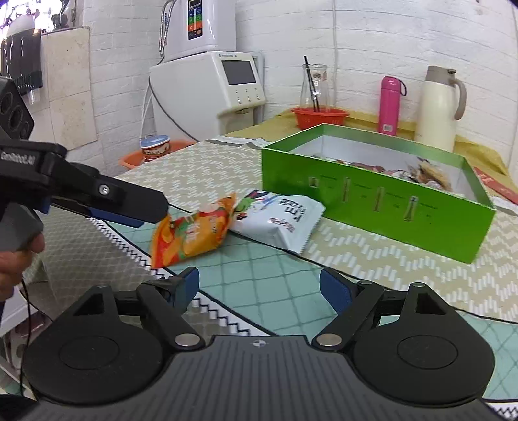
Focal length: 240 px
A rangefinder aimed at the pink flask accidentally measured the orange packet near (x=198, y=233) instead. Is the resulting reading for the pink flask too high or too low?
too low
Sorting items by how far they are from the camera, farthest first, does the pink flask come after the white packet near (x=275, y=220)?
no
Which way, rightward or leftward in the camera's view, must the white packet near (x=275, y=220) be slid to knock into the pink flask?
rightward
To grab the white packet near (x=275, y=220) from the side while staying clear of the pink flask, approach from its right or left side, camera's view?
left
